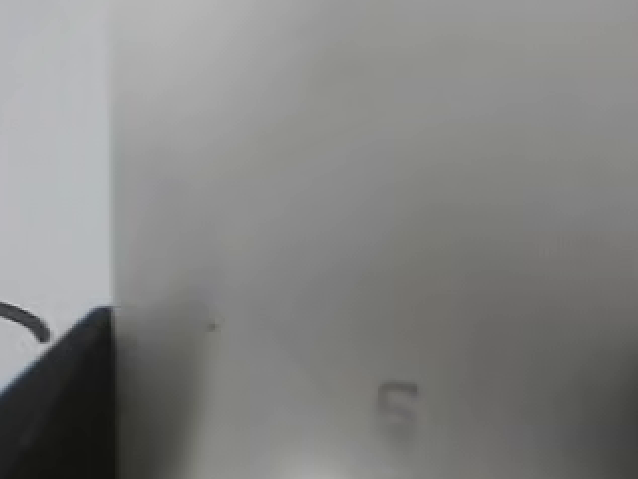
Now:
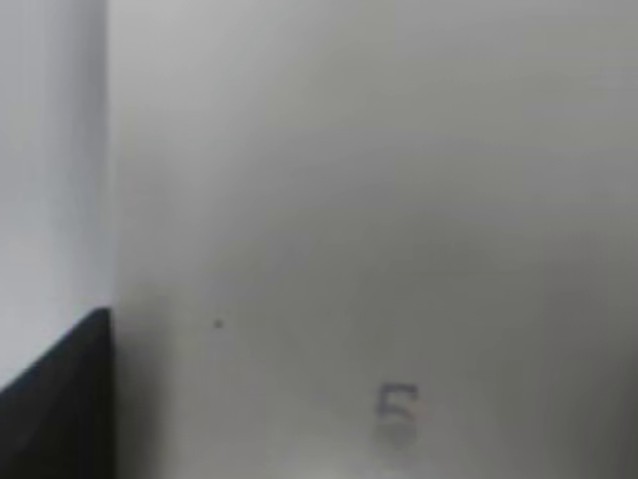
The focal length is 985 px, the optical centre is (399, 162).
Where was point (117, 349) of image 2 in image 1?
on the gripper
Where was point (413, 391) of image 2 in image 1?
moved
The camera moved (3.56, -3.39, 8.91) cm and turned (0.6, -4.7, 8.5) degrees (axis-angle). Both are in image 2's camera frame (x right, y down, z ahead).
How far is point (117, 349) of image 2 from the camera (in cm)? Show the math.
Match in image 1: it moves with the camera, so can't triangulate
Depth by eye ≈ 10.5 cm
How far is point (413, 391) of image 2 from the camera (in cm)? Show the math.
Match in image 1: it moved, so can't triangulate
Depth by eye ≈ 10.4 cm
